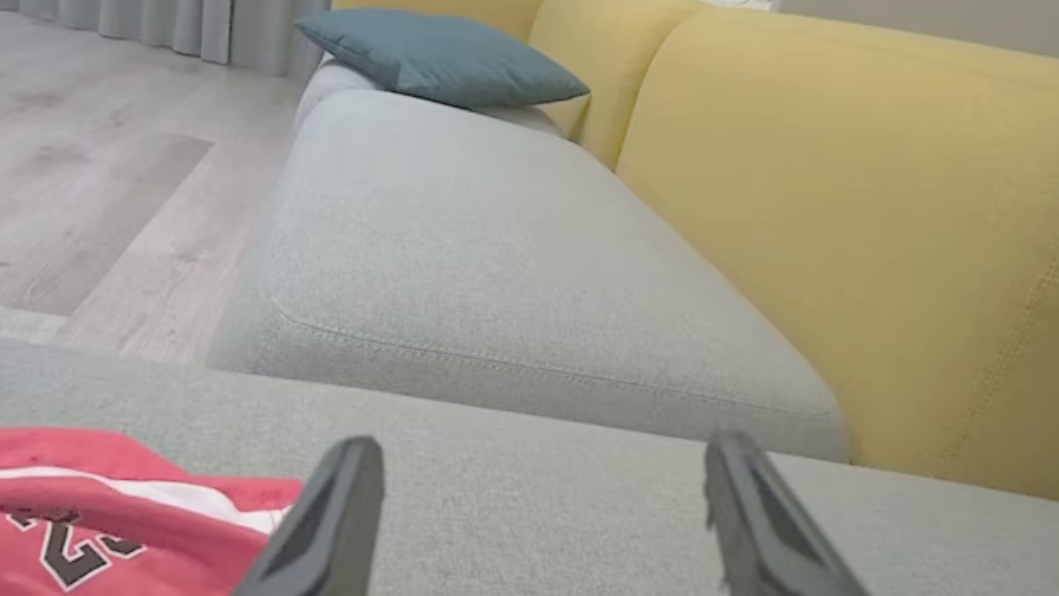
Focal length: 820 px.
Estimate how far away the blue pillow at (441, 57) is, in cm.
177.7
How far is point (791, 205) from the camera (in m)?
1.00
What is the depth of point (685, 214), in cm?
129.4
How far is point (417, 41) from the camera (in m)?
1.66
